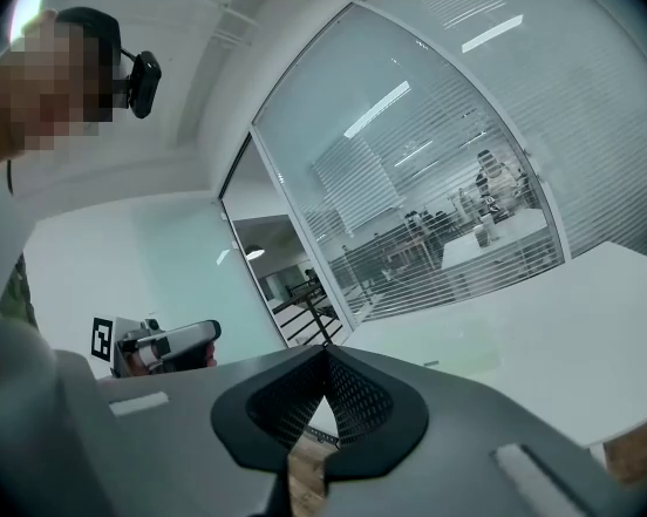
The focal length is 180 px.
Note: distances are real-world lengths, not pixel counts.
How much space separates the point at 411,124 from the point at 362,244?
1.826ft

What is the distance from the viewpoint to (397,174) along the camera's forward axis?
0.644m

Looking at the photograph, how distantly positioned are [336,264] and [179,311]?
1321 mm

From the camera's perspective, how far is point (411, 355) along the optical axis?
47.4 cm

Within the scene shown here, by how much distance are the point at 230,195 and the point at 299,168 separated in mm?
1379

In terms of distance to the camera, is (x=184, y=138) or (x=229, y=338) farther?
(x=184, y=138)

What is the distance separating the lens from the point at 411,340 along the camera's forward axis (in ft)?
1.828

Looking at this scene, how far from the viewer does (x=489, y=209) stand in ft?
1.524

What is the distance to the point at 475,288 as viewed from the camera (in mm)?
554

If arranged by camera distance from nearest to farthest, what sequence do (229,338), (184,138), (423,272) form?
(423,272)
(229,338)
(184,138)

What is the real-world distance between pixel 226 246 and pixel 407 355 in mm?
1668

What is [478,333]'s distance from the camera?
38.4cm

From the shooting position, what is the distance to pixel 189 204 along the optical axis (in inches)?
57.50

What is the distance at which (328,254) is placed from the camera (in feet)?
3.209

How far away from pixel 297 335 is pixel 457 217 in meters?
2.081

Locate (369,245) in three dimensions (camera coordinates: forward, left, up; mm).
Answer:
(814, -218, 61)

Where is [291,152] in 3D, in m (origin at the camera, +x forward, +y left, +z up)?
(0.939, 0.190, 0.617)

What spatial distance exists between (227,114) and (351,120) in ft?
4.177

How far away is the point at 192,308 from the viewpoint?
1.244 meters

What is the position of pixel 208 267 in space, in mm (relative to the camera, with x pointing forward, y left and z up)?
(1417, 1029, -81)

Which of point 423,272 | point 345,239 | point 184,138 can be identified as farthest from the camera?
point 184,138

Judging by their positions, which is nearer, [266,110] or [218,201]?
[266,110]

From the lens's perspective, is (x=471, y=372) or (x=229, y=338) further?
(x=229, y=338)
